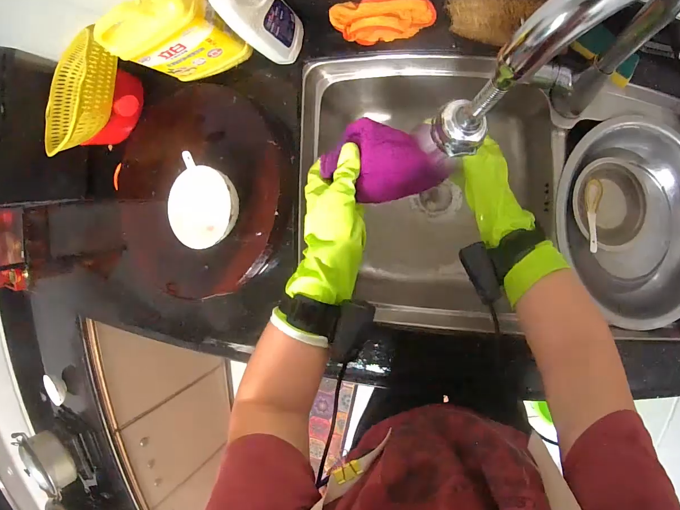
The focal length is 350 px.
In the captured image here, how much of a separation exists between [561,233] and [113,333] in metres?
2.335

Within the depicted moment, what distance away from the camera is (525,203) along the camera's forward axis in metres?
0.571

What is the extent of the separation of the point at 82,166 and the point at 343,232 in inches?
25.61

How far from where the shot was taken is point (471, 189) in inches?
15.55

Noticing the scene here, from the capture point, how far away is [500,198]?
364 millimetres

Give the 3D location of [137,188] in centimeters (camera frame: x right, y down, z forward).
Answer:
(-37.0, -12.6, 55.2)

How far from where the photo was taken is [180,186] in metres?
0.427

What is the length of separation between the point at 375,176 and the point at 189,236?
0.843ft

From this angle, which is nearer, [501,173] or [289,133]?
[501,173]

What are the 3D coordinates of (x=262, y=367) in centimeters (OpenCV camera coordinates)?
(-8.2, 11.9, 34.9)

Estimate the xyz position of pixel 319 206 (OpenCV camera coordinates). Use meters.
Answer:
(-0.023, -0.053, 0.373)

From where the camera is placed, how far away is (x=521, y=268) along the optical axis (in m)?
0.343

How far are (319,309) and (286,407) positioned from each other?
0.111 meters

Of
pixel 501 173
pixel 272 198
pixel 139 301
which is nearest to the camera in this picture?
pixel 501 173

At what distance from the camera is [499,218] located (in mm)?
362

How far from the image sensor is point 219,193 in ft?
1.361

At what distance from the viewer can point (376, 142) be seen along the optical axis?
38.4 centimetres

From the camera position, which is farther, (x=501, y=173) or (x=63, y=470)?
(x=63, y=470)

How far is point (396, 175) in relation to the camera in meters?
0.400

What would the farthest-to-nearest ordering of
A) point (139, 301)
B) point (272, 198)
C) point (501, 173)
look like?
point (139, 301)
point (272, 198)
point (501, 173)

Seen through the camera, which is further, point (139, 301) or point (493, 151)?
point (139, 301)

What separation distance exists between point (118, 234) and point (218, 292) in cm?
27.0

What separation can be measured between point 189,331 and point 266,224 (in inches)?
10.55
